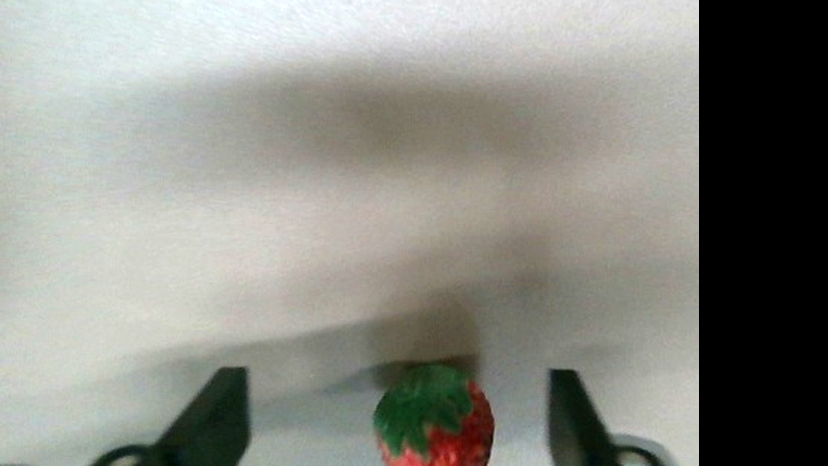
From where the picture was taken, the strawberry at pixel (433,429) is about 138mm away.
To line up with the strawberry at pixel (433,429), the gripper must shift right.
